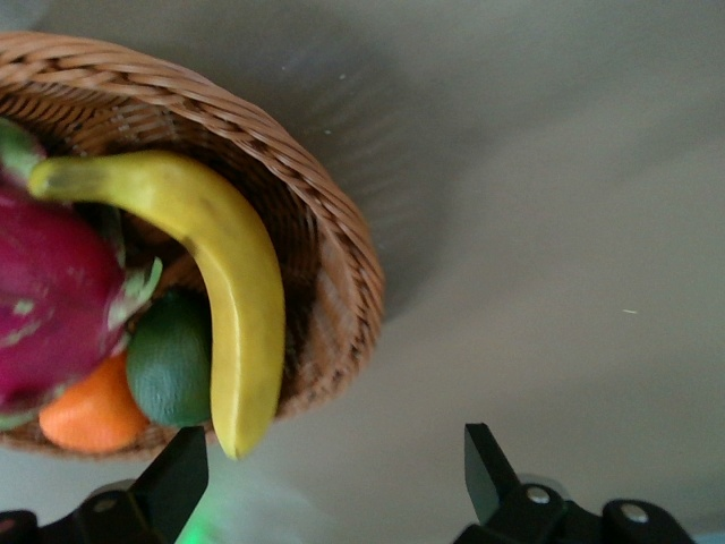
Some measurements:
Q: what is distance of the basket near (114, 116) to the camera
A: The image puts the basket at a depth of 20.3cm.
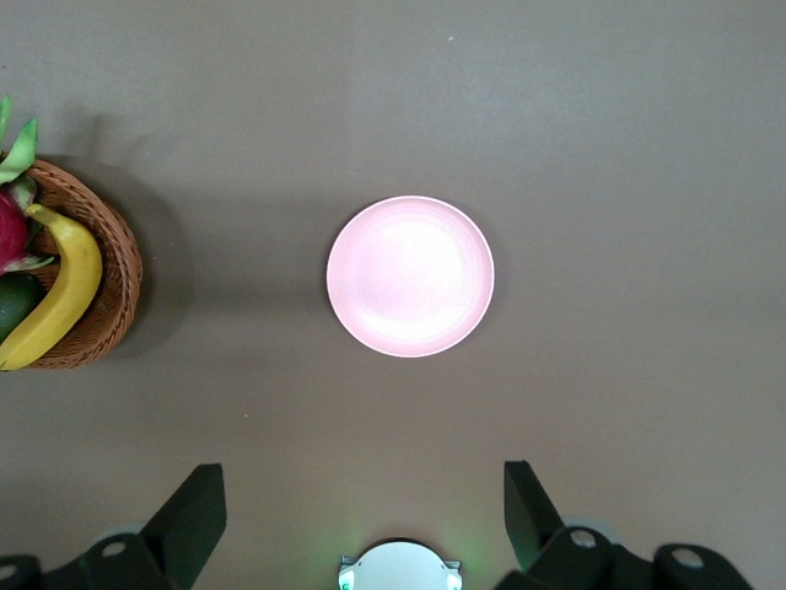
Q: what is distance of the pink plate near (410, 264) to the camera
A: The image puts the pink plate at a depth of 55.9cm.
